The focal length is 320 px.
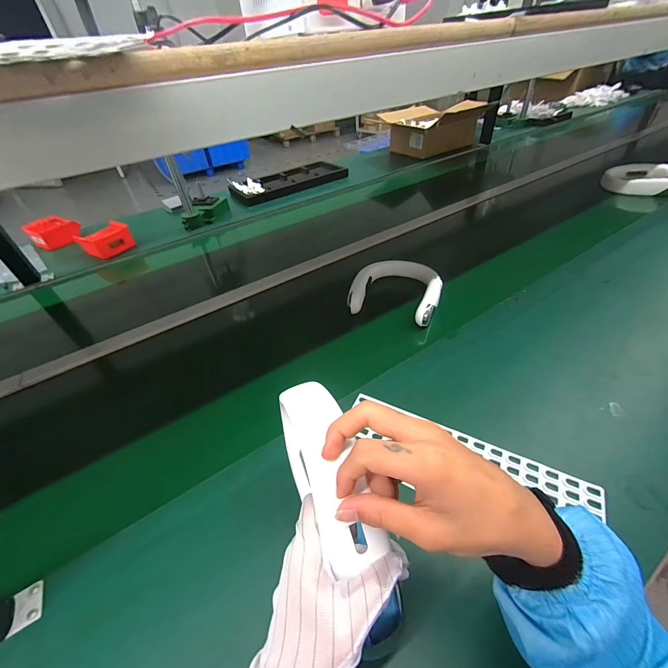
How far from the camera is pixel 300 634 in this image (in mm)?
194

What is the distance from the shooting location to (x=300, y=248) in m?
1.553

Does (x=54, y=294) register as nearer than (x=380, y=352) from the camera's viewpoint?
No

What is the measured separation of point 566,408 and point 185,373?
4.691 ft

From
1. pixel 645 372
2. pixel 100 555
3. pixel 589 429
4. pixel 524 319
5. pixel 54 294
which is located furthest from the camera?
pixel 54 294

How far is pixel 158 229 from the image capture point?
1221 mm

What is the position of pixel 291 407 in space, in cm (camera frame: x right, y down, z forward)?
(-3.9, 6.9, 29.4)

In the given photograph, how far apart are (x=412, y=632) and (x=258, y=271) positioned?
4.404 feet

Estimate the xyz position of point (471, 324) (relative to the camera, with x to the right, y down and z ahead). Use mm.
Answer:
(276, -19, 633)

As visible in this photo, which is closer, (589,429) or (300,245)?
(589,429)

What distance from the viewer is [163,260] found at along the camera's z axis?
1.099m

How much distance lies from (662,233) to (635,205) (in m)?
0.179

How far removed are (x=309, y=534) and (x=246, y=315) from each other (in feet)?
4.408

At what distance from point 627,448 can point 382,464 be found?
470mm

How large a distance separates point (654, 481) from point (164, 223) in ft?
4.884

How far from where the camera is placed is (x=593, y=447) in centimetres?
45.1

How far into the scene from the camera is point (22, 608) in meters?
0.358

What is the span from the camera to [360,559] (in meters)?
0.227

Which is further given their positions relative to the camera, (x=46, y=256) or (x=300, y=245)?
(x=300, y=245)

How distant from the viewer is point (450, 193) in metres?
1.796

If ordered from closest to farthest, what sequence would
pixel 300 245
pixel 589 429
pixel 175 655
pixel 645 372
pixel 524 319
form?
1. pixel 175 655
2. pixel 589 429
3. pixel 645 372
4. pixel 524 319
5. pixel 300 245

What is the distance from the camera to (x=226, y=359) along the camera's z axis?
5.073ft

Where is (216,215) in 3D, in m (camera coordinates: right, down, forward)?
(-0.426, -0.427, 1.141)
